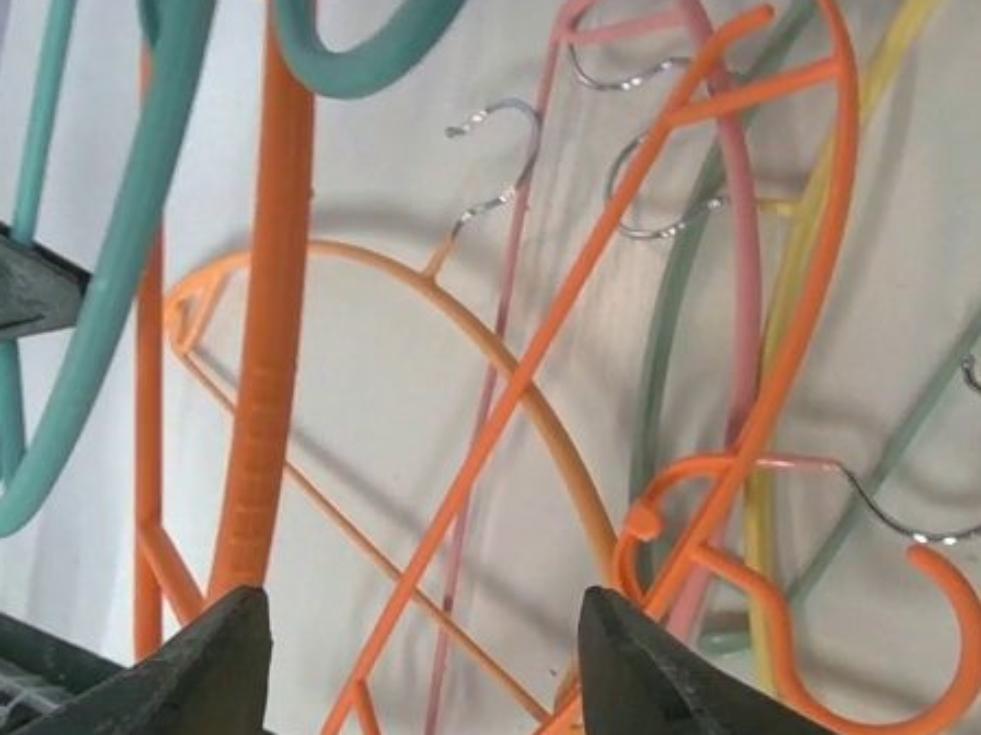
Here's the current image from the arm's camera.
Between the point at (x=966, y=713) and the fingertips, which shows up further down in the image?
the point at (x=966, y=713)

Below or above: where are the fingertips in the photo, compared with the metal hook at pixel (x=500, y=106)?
below

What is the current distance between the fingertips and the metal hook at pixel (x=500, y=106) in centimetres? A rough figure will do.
32

